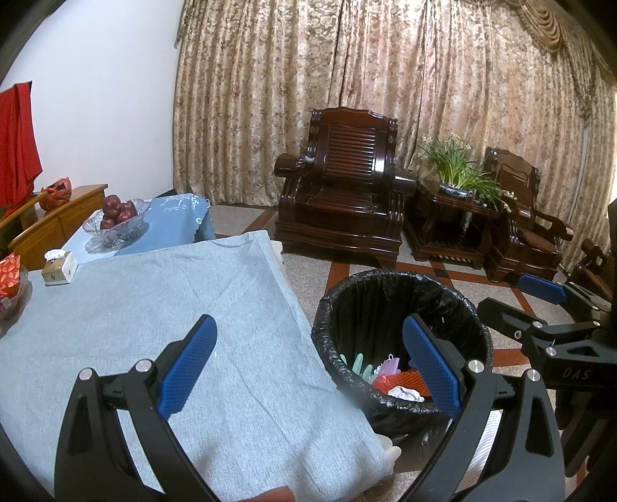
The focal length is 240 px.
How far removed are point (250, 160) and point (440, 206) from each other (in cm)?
173.9

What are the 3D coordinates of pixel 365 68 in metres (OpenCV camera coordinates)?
(0.463, -1.562, 1.520)

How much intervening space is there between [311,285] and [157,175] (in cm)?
202.1

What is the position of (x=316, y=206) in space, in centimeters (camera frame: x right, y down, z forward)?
(3.4, -28.0, 139.0)

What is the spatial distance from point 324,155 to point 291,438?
6.111 ft

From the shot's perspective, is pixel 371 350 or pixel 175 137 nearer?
pixel 371 350

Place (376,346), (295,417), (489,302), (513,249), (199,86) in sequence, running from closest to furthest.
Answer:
(489,302) < (295,417) < (376,346) < (513,249) < (199,86)

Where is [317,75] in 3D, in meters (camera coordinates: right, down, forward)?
(0.062, -1.525, 1.619)

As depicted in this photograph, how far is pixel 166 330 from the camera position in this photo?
349mm

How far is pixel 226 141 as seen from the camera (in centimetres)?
205.0

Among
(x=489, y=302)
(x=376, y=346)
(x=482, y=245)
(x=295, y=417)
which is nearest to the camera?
(x=489, y=302)

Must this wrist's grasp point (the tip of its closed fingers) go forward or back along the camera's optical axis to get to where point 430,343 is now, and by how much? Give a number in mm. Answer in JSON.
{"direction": "back", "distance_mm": 50}

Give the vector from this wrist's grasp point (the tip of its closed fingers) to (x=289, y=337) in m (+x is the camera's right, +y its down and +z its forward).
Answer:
(-0.034, 0.100, 0.232)

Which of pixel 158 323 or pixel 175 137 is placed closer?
pixel 158 323

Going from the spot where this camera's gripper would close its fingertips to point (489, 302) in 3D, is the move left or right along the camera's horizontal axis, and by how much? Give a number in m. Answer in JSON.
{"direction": "right", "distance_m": 0.118}

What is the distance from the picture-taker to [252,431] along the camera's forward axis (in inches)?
9.01

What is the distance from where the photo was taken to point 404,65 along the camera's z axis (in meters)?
1.450

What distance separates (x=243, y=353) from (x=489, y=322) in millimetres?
330

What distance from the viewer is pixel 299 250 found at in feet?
5.267

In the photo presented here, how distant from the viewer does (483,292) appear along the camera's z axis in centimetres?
129.4

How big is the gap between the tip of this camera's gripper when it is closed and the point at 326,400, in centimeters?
21.7

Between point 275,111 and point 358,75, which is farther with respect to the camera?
point 275,111

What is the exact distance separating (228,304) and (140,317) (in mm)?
187

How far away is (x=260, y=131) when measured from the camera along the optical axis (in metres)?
1.997

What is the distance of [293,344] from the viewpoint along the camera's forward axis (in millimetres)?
351

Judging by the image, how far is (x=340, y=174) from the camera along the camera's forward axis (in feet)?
5.889

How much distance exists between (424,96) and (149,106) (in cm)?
253.0
